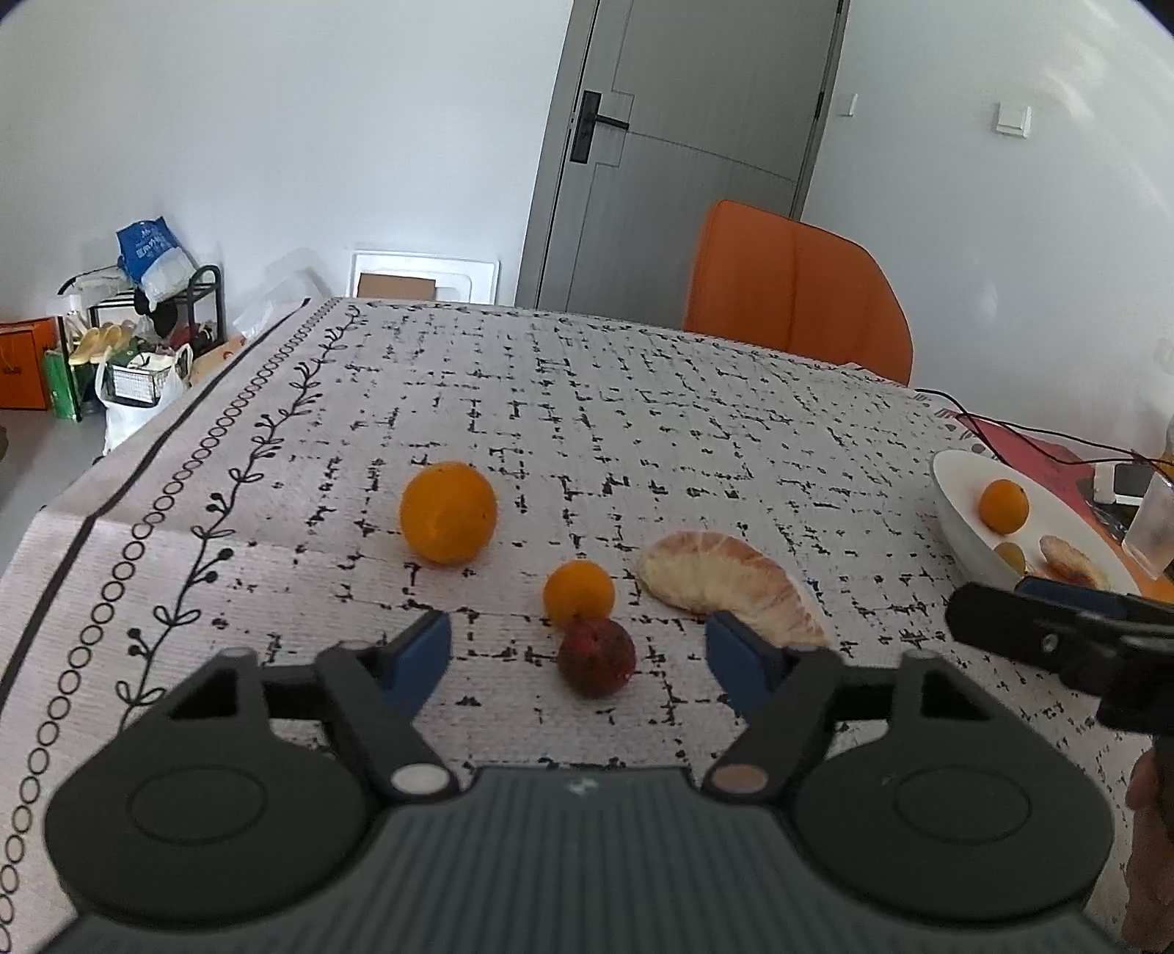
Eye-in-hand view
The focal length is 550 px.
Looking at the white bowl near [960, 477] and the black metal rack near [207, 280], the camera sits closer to the white bowl.
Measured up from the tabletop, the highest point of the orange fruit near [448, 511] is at 3.2 cm.
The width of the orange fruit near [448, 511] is 3.7 cm.
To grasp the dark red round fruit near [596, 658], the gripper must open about 2.4 cm.
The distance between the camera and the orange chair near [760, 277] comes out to 76.6 cm.
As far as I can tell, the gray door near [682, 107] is 136.2 cm from the camera.
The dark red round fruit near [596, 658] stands 1.8 cm high.
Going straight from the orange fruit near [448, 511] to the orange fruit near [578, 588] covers 5.4 cm.
